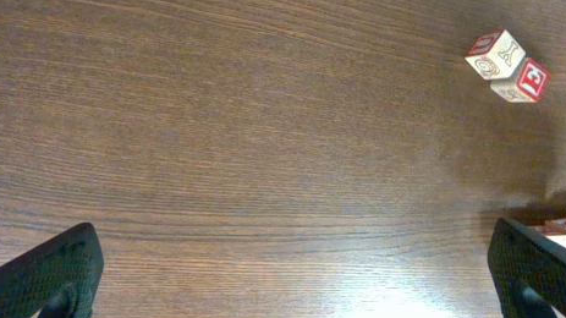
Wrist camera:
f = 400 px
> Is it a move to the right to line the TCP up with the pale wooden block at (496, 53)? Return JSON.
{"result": true}
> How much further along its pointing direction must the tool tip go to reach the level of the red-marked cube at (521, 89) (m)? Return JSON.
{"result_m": 0.245}
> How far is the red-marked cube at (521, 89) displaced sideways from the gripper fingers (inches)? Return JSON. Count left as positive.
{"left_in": -7.7}
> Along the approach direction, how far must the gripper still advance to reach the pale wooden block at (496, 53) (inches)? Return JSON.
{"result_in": 9.8}
